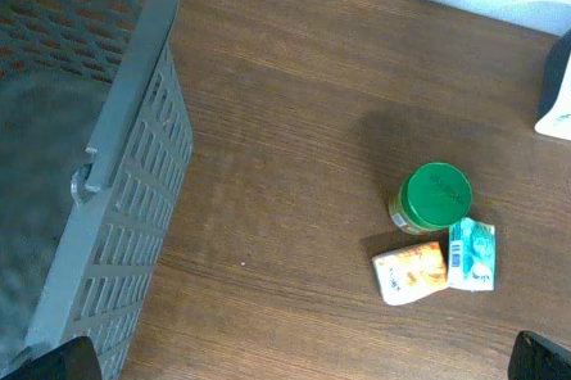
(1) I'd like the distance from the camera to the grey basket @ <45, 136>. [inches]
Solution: roughly 19.1in
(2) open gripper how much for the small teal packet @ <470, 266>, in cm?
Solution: roughly 5.0cm
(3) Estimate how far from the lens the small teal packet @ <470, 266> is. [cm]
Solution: roughly 45.5cm
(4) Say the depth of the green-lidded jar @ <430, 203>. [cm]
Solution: roughly 42.0cm
